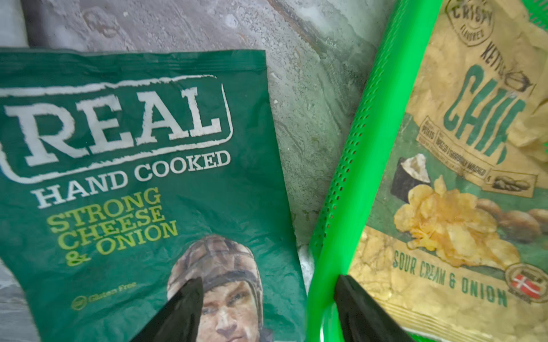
sideways and up-down TCP shift to the green basket @ [358, 165]:
5 cm to the right, then 5 cm up
jaws-to-crinkled dark green REAL bag @ [143, 201] translation:
9 cm to the left, then 1 cm up, then 5 cm forward
the CHIPS bag @ [449, 262] sideways distance from gripper:
17 cm to the right
the green basket @ [358, 165] along-axis offset from the gripper tips:
3 cm
gripper advance to level with the CHIPS bag @ [449, 262]:
6 cm
